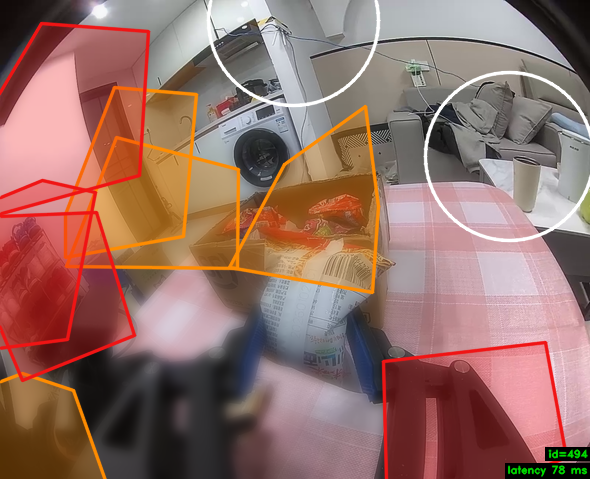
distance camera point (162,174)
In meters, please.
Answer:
2.54
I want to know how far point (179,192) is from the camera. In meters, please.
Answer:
2.63
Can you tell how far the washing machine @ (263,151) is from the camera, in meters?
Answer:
1.91
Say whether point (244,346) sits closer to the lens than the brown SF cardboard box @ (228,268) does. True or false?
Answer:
true
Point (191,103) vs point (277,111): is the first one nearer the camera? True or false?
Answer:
false
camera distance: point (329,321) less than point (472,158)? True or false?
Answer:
true
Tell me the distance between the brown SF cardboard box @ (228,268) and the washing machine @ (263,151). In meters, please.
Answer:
1.94
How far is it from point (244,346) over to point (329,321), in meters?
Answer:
0.04
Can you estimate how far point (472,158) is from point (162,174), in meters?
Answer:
3.41
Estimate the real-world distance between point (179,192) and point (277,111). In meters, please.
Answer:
1.85
